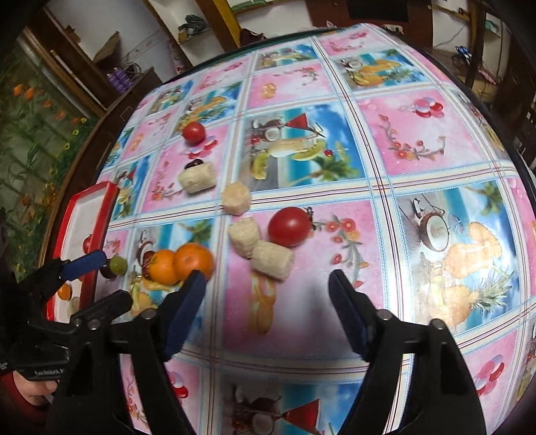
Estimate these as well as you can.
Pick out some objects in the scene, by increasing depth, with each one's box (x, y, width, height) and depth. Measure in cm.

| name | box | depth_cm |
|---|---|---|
| white corn cob piece | [252, 240, 42, 41] | 13.9 |
| red tomato | [268, 207, 44, 40] | 14.5 |
| white corn cob piece | [228, 217, 32, 42] | 15.5 |
| white corn cob piece | [221, 181, 30, 35] | 17.8 |
| white corn cob piece | [178, 162, 39, 32] | 20.1 |
| red tomato | [183, 121, 23, 23] | 24.8 |
| purple bottle | [114, 68, 19, 20] | 92.0 |

